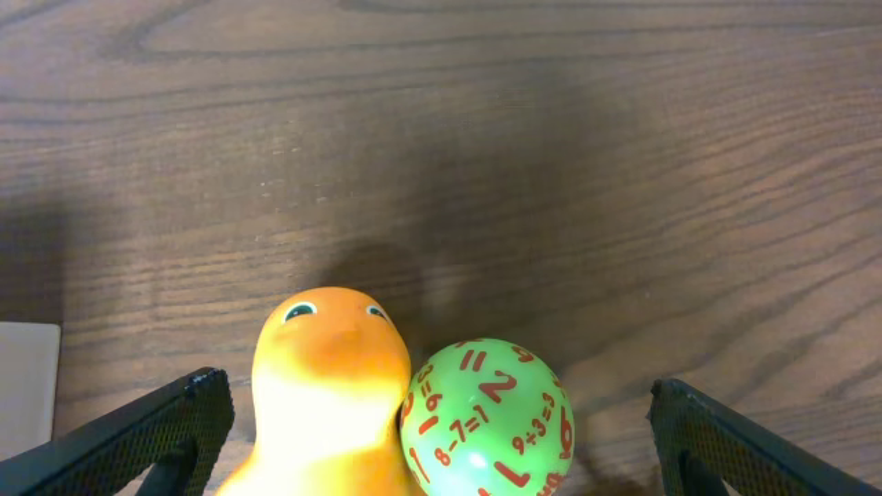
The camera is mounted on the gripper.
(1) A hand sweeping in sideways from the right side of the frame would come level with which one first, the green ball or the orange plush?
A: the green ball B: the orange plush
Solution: A
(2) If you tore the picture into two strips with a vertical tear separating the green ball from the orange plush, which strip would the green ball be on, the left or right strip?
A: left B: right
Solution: B
